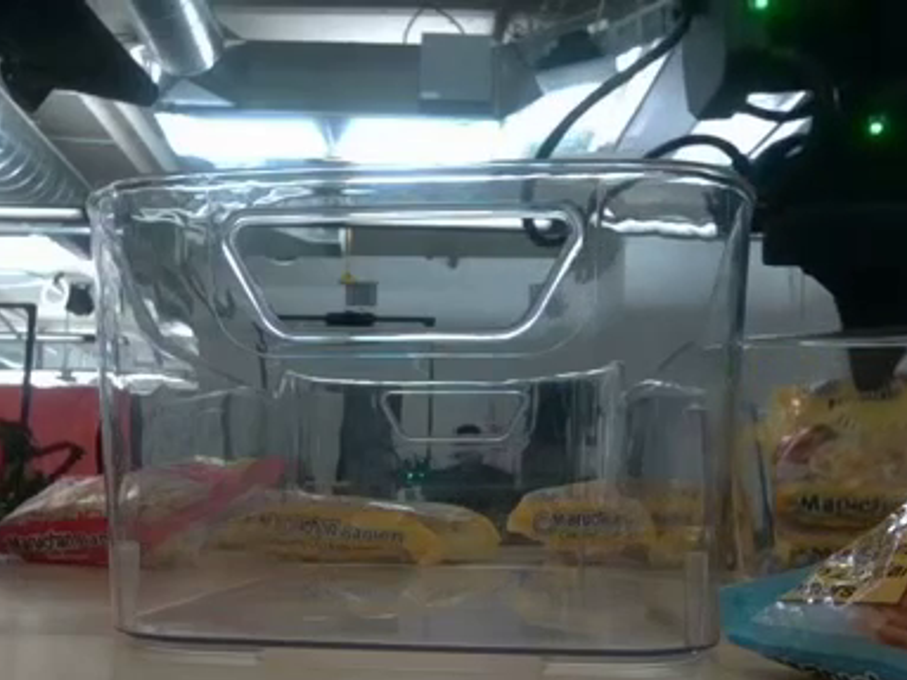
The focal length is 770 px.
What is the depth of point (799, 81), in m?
0.38
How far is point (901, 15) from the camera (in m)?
0.36
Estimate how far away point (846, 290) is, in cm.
40.8
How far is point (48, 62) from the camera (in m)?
0.42
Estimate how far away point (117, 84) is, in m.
0.43
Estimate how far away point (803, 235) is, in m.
0.36
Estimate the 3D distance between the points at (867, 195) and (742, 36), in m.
0.10
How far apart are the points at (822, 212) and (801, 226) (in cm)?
1.0
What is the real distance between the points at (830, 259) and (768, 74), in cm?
9.8
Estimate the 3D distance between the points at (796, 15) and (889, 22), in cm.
4.9
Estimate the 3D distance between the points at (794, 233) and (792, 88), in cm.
8.4
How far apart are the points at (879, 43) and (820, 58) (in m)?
0.03
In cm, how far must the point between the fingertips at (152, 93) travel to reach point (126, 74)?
1.7
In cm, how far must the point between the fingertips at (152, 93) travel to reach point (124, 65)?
2.0
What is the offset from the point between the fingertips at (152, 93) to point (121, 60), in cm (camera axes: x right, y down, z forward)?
-1.3, -1.3, -1.4
